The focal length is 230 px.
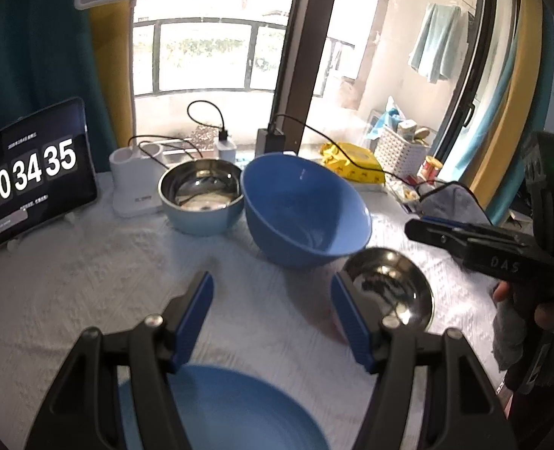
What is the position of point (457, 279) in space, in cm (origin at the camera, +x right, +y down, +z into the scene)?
(32.5, 10.1, 31.5)

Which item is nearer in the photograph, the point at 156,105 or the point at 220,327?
the point at 220,327

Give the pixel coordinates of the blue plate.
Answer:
(234, 416)

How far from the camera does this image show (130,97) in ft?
0.927

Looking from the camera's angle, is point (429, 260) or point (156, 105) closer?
point (429, 260)

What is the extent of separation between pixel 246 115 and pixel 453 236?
192.8cm

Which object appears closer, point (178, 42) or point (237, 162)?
point (237, 162)

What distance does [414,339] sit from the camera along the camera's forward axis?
6.6 centimetres

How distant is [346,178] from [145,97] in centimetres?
170.2

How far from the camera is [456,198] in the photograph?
40.5 cm

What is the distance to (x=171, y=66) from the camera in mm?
1345

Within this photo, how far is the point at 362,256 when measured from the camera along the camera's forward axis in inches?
9.45

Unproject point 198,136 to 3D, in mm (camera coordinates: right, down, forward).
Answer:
(-573, -649, 1550)

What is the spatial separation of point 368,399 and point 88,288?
1.136ft

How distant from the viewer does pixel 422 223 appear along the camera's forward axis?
16.0cm

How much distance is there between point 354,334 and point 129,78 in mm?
417

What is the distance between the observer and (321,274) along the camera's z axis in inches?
11.70

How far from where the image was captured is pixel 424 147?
42.8cm
